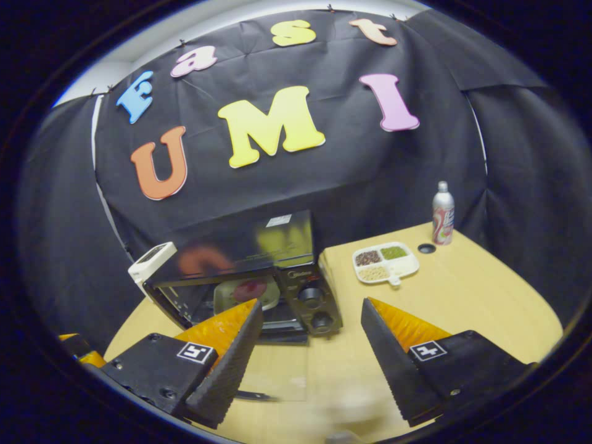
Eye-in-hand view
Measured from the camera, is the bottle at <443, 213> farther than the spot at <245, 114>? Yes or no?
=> No.
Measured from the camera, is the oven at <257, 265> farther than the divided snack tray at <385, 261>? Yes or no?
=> No.
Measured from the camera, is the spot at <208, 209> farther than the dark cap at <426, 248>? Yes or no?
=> Yes.
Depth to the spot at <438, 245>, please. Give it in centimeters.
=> 46.5
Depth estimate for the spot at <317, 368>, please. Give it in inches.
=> 9.4
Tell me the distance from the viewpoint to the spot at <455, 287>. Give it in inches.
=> 11.8
